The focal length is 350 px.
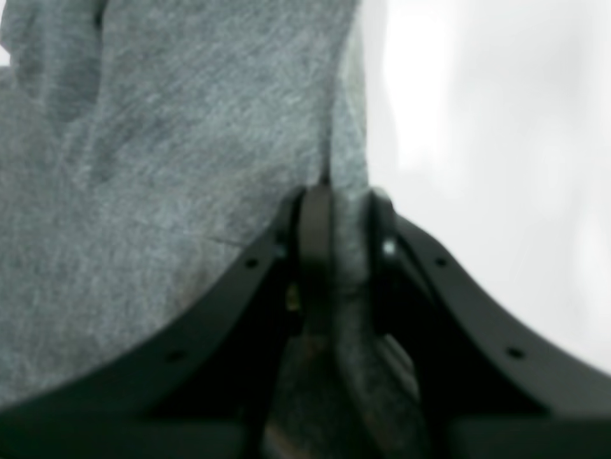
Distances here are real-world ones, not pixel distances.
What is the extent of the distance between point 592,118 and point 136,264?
0.181 m

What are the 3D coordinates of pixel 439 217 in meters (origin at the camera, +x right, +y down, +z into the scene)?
(0.057, -0.005, 0.142)

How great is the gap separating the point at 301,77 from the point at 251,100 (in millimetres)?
20

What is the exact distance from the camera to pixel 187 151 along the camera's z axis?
0.137m

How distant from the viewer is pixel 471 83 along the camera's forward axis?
0.469 ft

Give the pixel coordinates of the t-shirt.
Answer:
(130, 191)

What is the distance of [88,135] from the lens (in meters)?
0.149

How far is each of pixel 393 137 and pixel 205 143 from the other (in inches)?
3.13

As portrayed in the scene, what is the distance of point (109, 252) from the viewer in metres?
0.139

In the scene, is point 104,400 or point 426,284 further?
point 426,284

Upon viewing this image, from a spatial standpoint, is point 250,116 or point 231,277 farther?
point 250,116

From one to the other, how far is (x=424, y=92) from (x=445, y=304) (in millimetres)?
118

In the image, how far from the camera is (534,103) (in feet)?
0.433

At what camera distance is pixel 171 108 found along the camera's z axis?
5.49 inches

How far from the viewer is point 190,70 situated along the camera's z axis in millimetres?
139

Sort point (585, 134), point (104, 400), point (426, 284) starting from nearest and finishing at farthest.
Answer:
point (104, 400) → point (426, 284) → point (585, 134)

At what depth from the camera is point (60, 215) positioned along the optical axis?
0.150 meters

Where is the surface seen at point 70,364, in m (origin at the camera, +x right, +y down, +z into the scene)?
(-0.086, 0.050, 0.140)
